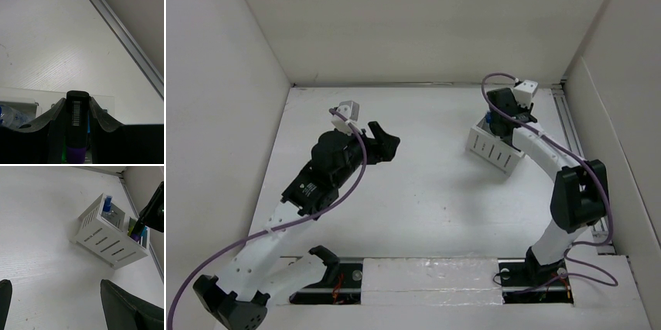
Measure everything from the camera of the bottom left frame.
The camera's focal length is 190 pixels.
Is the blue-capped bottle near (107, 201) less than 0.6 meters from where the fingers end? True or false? True
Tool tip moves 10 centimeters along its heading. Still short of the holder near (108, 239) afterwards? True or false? True
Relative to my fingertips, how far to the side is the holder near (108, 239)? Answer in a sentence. To line the gripper up with the holder near (108, 239), it needs to move 13.2 centimeters to the right.
